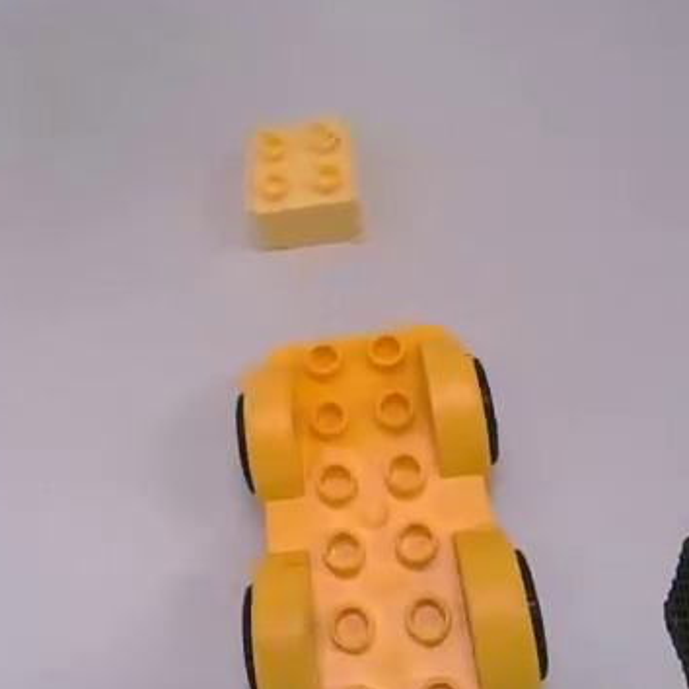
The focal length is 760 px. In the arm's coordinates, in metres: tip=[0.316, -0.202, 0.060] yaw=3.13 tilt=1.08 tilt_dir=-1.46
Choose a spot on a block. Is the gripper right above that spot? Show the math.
Block: pixel (306, 185)
Going straight down, the gripper lands at: (384, 672)
Gap right in the picture ≈ -0.016 m
Gap up in the picture ≈ 0.134 m
Picture right, in the arm's axes = (cos(yaw), sin(yaw)) = (cos(3.13), sin(3.13)) = (-1.000, 0.012)
Picture up, in the arm's axes = (-sin(yaw), cos(yaw)) = (-0.012, -1.000)
Move = gap right × picture right + gap up × picture up = -0.016 × (-1.000, 0.012) + 0.134 × (-0.012, -1.000) = (0.014, -0.134) m
New position = tip + move = (0.316, -0.202) + (0.014, -0.134) = (0.330, -0.336) m
Distance to move = √(0.014² + (-0.134)²) = 0.135 m
Lined up (within 0.02 m)? 0.135 ≥ 0.02, so no
